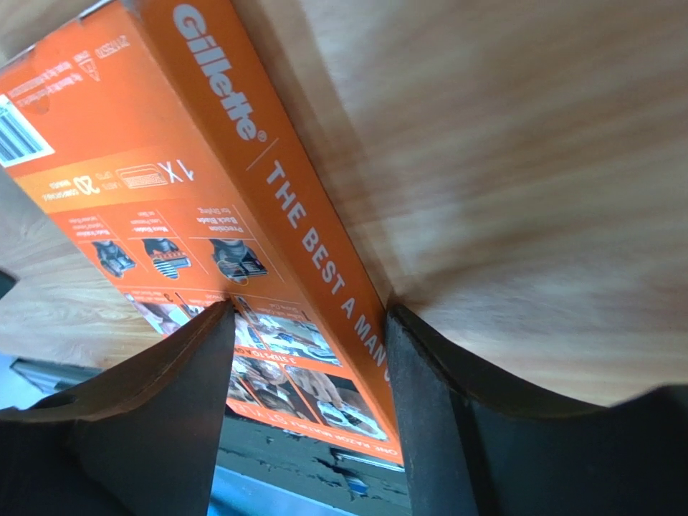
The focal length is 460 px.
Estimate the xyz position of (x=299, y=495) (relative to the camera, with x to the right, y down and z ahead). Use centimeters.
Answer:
(-3.8, 20.5, 39.5)

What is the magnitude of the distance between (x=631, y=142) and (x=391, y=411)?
0.111 metres

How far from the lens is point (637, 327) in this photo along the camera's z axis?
0.115 metres

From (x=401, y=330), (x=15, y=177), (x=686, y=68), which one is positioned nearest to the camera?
(x=686, y=68)

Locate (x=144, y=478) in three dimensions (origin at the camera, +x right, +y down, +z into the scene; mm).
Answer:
(-30, 33, 67)

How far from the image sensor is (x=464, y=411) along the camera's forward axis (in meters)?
0.071

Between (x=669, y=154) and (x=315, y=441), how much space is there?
0.243 meters

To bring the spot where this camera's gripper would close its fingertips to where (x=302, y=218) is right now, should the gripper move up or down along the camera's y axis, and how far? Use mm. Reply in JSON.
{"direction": "up", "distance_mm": 27}

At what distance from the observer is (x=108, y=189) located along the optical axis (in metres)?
0.123

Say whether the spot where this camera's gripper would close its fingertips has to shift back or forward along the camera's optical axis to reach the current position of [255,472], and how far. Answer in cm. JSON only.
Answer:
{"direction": "forward", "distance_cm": 25.8}

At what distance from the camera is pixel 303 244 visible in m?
0.119

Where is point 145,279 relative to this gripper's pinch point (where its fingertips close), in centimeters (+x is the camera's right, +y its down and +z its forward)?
(-5.8, -0.9, 0.8)

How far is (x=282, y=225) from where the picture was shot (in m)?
0.112

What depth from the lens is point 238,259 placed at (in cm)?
12.2

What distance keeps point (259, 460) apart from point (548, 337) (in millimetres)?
308

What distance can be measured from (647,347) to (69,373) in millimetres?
592

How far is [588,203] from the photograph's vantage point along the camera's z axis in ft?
0.318

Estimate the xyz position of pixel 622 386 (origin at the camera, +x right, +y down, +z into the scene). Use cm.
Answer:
(7.7, 3.6, 13.2)

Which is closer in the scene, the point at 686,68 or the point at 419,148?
the point at 686,68

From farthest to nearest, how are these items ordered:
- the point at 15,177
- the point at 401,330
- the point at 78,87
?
the point at 15,177, the point at 401,330, the point at 78,87

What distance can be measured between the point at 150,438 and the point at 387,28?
0.272ft

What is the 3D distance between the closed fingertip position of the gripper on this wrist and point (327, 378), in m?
0.023

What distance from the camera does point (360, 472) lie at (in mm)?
284

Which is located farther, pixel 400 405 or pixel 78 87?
pixel 400 405

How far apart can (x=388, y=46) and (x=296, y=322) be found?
0.077 m

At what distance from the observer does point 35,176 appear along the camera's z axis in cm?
13.5

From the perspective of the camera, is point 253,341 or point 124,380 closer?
point 124,380
